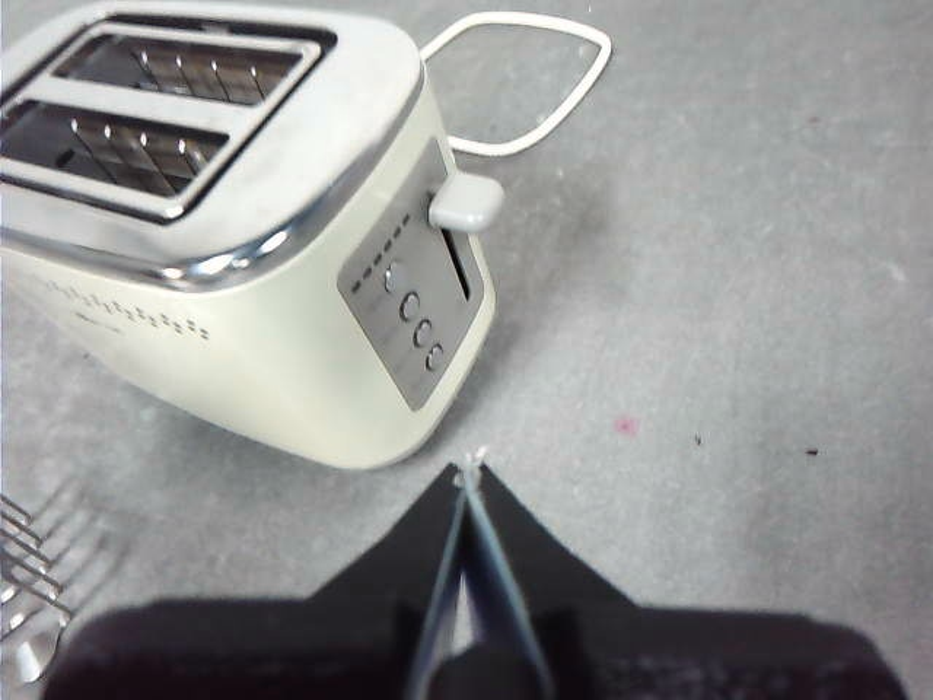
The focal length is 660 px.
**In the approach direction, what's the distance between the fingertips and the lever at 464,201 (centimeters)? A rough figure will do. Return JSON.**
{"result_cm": 17}

